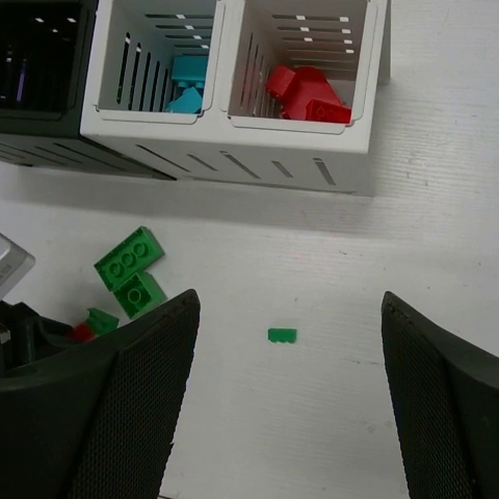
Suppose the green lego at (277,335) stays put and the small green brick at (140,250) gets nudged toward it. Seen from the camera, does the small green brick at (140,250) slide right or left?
right

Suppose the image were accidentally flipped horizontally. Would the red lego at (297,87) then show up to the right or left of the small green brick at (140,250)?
left

